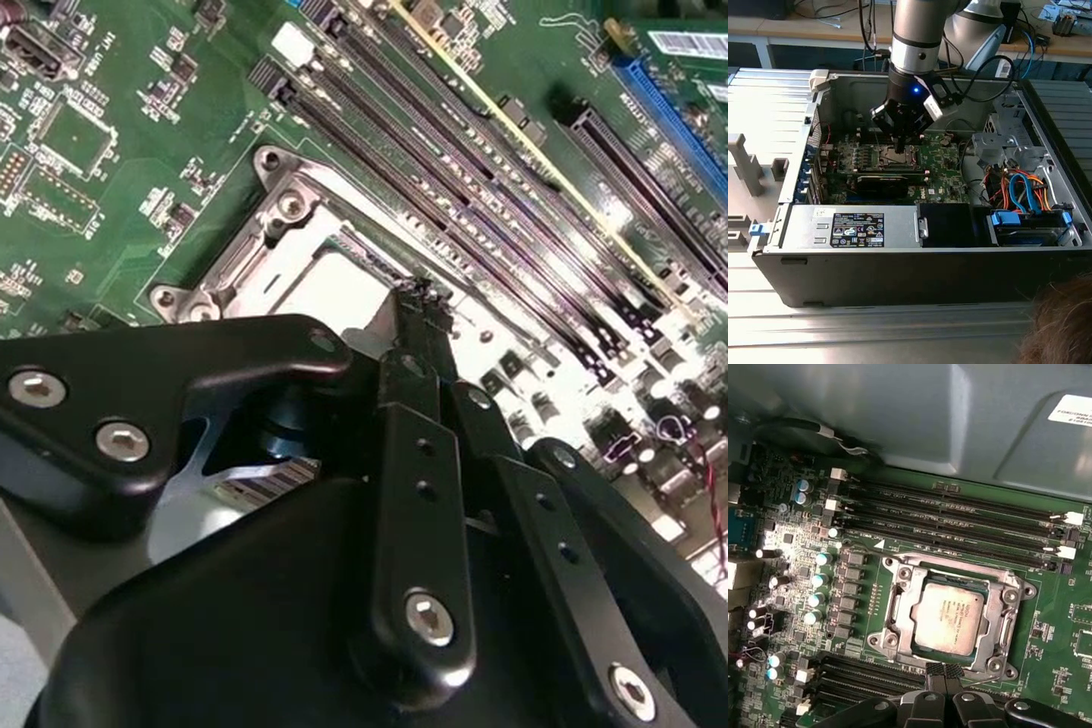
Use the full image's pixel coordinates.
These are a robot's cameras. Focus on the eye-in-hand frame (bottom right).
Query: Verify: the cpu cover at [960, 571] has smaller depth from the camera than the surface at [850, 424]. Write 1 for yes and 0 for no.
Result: 0
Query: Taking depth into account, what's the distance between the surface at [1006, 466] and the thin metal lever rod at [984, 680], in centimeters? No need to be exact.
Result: Roughly 14 centimeters.
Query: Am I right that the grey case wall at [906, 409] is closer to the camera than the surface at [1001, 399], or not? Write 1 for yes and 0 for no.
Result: 0
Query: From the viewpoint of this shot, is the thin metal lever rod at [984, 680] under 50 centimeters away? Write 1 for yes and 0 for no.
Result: 1
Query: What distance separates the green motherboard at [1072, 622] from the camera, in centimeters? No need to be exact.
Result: It's roughly 19 centimeters from the lens.
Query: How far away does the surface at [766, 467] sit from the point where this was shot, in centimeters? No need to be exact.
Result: Somewhere near 22 centimeters.
